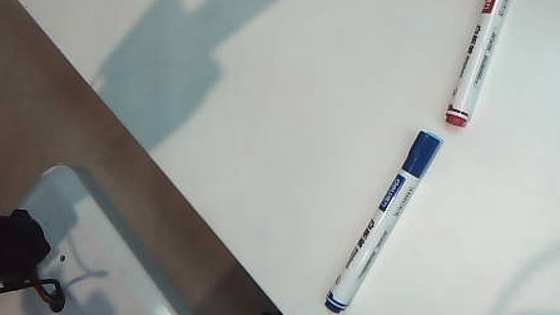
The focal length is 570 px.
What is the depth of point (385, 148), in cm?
42.6
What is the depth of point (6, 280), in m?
0.476
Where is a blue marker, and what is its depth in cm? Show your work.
Pixel: (425, 146)
Edge pixels: (332, 311), (432, 134)
Apparent size = √((432 - 332)² + (311 - 134)²) = 203 px
Physical size ≈ 14.6 cm
Distance = focal length × physical size / apparent size = 570 × 14.6 / 203 = 41.0 cm
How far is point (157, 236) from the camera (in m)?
1.438
